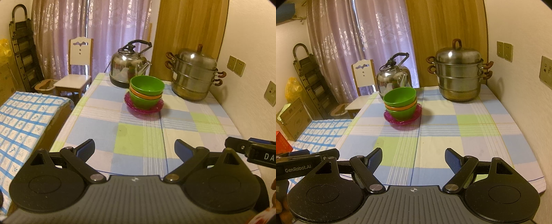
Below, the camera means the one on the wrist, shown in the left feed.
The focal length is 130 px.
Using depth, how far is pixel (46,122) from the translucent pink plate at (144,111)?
Around 714 millimeters.
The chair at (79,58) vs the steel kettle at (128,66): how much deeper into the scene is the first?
Around 847 millimeters.
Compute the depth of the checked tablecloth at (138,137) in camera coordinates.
Around 445 millimeters.
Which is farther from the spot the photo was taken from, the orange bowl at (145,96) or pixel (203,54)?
Pixel (203,54).
